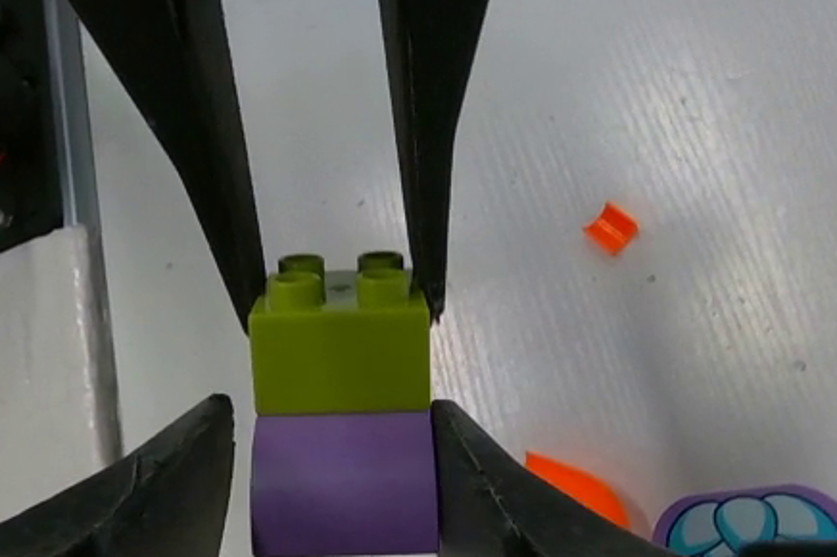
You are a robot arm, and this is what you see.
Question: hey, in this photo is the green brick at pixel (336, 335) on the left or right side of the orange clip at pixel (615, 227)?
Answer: left

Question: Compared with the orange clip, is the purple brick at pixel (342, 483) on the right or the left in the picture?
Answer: left

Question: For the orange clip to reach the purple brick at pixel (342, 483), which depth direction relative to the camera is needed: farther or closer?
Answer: closer

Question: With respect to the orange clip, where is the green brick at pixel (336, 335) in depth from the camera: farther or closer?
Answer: closer

